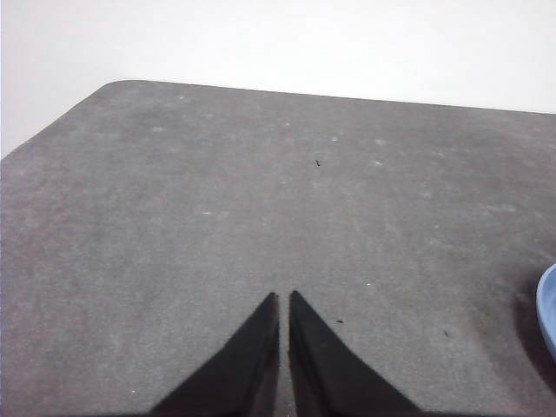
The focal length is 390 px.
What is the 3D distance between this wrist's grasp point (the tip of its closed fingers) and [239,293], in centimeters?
16.8

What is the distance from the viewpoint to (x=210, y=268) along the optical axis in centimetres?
30.3

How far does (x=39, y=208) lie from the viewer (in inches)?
13.77

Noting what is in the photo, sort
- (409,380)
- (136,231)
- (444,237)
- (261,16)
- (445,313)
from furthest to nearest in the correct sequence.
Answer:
(261,16) → (444,237) → (136,231) → (445,313) → (409,380)

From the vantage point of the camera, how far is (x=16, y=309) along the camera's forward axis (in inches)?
10.04

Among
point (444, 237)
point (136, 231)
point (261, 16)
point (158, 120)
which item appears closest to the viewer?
point (136, 231)

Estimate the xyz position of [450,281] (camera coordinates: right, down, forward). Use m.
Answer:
(0.132, 0.058, 0.316)

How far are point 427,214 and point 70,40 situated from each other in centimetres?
62.9

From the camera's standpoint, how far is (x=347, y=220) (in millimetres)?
377

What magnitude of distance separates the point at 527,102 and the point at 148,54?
68.0 centimetres

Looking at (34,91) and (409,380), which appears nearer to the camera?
(409,380)

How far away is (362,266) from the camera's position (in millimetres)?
322

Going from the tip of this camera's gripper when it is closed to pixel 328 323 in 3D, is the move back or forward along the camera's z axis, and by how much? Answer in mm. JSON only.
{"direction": "forward", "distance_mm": 145}

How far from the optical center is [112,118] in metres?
0.544

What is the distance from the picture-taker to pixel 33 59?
0.670 meters

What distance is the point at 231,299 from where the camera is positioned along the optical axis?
27.9 centimetres

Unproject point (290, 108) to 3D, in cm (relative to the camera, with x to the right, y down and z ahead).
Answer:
(1.0, -16.4, 64.3)

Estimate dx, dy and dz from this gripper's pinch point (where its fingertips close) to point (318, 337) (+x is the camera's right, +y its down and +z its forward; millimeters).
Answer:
(7, 0, -32)

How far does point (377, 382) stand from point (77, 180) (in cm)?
39.8

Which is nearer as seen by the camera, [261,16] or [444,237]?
[444,237]

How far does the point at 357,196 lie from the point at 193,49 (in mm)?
425

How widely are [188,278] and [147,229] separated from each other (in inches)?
2.87

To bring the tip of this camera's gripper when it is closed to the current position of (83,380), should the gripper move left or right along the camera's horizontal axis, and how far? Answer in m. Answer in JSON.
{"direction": "left", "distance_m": 0.111}

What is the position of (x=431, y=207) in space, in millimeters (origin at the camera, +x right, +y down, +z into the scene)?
(153, -2, 412)

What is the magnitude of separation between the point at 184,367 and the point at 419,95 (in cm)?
64.2

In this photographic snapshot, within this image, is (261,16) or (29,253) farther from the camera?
(261,16)

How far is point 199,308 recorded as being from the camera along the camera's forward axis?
0.269m
